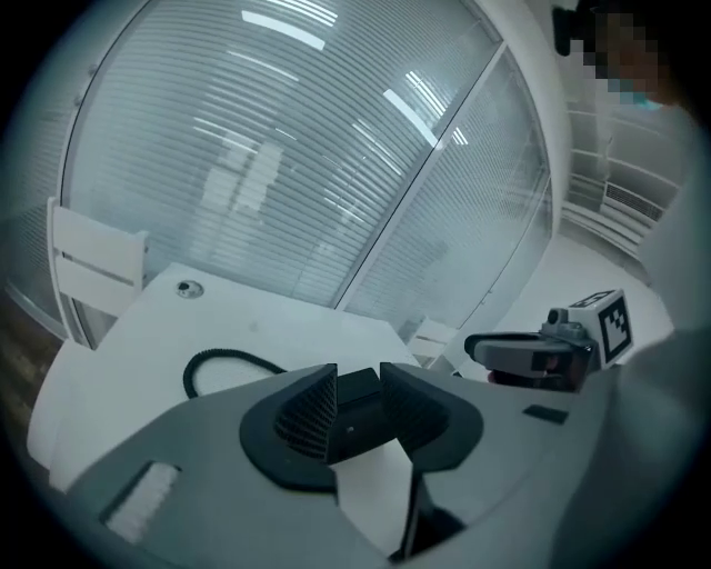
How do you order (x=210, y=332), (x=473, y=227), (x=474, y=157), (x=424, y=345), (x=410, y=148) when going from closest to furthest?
(x=210, y=332) < (x=410, y=148) < (x=474, y=157) < (x=473, y=227) < (x=424, y=345)

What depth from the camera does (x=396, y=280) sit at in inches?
26.94

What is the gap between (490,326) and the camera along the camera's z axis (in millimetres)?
1547

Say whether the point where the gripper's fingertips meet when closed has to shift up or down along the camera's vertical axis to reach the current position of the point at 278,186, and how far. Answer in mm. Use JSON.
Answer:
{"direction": "up", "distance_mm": 305}

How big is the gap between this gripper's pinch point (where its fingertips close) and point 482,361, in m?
0.117

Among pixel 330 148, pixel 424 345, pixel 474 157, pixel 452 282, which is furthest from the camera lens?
pixel 424 345

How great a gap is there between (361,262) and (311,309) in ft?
0.733

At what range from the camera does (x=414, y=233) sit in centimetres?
59.7

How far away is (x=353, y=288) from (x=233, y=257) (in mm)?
390

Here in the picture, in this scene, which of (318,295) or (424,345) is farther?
(424,345)

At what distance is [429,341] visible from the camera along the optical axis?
0.966 m

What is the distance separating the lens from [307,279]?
54.1 centimetres

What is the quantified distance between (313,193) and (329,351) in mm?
420

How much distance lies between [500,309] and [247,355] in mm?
2069

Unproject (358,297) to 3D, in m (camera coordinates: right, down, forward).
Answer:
(0.005, 0.052, 0.650)

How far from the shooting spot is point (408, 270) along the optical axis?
0.680 metres

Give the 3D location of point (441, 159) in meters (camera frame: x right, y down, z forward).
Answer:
(0.295, -0.436, 0.469)

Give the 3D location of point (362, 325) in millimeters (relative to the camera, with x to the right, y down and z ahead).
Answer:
(22, 153, 613)

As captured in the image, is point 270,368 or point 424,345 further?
point 424,345

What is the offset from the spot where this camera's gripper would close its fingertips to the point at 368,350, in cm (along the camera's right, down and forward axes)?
(2.7, 15.2, 38.6)

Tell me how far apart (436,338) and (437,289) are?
14.37 inches

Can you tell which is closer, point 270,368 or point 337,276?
point 270,368

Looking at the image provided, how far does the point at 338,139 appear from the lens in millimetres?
359

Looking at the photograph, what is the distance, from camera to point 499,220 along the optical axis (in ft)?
2.475

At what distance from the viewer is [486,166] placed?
1.776ft

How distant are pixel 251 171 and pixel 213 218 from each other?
155mm

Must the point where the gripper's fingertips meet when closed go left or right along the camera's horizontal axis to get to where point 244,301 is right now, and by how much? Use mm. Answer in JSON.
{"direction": "left", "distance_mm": 289}
